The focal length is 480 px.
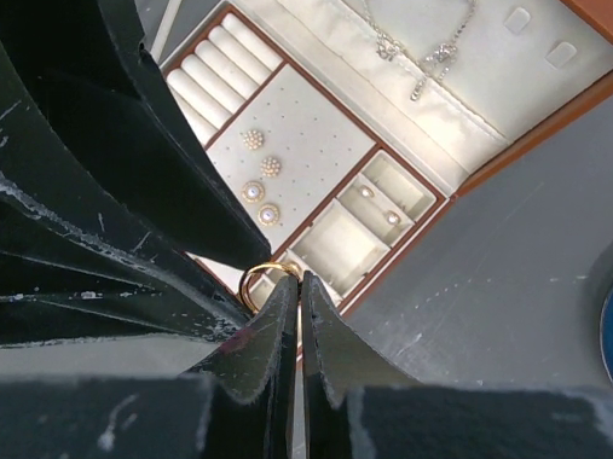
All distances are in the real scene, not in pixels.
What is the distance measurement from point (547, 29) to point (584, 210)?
22.9 centimetres

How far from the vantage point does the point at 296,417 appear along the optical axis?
0.266ft

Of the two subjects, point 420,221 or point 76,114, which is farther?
point 420,221

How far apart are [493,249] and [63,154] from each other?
0.358 m

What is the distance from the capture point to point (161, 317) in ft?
0.466

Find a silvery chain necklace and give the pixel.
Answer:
[423,0]

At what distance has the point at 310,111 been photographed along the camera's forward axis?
0.340 metres

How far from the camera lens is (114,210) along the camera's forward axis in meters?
0.111

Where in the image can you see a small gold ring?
[269,279]

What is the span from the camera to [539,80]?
0.757 feet

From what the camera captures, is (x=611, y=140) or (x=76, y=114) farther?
(x=611, y=140)

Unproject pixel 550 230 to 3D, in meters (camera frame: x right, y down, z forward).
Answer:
(0.202, 0.000, 0.386)

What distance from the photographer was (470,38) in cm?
24.2

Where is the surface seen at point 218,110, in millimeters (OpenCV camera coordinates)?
(-65, -87, 346)

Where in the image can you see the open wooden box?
(603, 0)

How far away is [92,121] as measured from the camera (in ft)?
0.435

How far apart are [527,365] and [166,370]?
0.302 m

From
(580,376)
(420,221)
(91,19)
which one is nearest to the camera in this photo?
(91,19)

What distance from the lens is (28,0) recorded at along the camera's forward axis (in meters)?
0.109

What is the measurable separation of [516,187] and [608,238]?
0.085 meters
